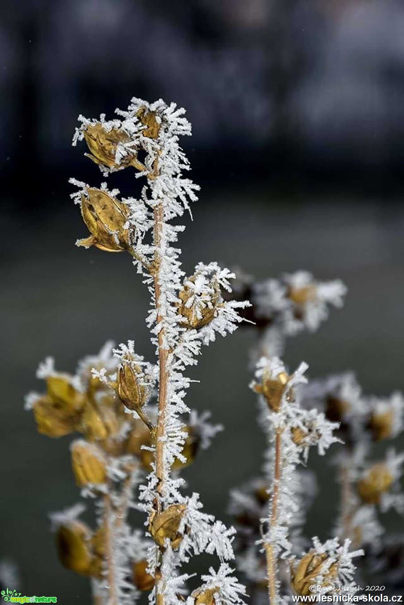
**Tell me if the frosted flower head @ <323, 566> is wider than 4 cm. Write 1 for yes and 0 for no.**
0

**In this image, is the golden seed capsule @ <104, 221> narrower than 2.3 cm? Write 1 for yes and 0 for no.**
1

